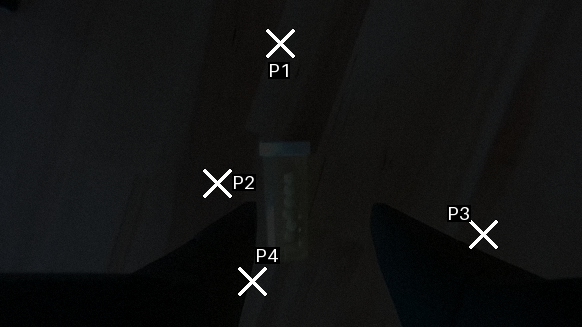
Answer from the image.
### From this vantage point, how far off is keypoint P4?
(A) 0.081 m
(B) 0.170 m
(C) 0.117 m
B

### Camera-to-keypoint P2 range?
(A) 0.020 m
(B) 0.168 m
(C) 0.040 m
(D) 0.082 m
B

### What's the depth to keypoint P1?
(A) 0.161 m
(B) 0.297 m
A

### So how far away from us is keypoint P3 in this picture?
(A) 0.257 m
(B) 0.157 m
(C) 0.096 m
B

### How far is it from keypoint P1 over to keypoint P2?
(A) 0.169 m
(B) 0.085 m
B

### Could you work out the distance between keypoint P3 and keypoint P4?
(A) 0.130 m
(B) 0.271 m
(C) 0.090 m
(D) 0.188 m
A

